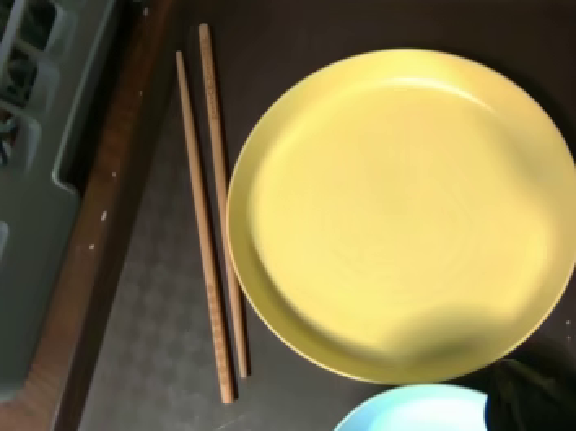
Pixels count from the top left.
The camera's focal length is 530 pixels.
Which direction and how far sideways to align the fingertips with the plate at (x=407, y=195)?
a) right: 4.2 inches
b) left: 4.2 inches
a) right: 4.2 inches
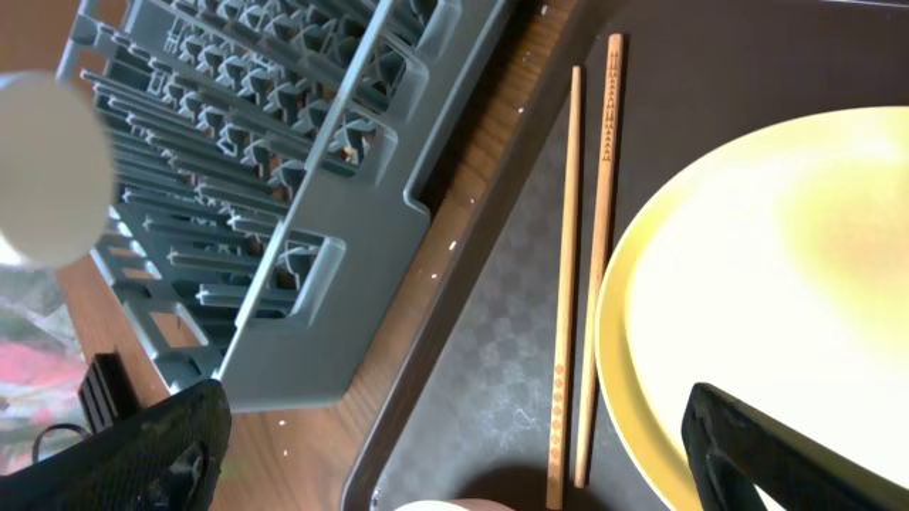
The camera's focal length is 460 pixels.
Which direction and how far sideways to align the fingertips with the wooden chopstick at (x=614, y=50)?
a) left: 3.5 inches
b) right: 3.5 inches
b) right: 3.5 inches
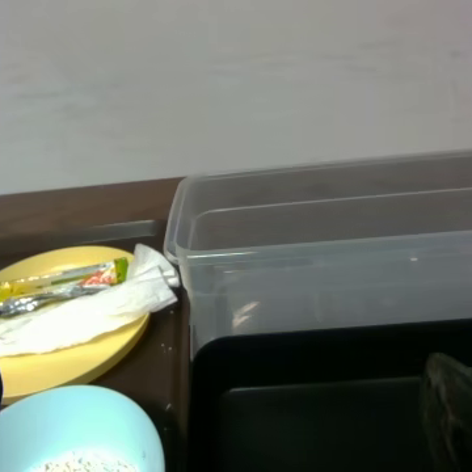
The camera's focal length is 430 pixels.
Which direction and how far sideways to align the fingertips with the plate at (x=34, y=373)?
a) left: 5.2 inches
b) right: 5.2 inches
a) left: 5.2 inches
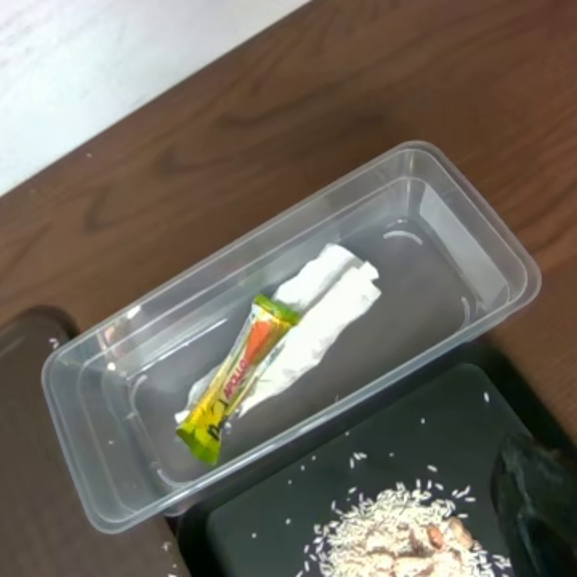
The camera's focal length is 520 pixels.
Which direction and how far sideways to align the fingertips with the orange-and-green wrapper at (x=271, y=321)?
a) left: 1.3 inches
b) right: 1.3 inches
b) right: 1.3 inches
